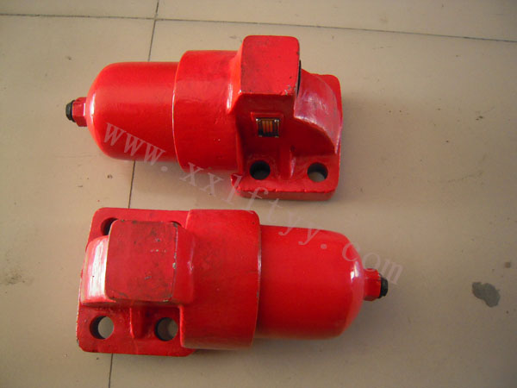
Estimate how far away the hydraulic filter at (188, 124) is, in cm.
34.1
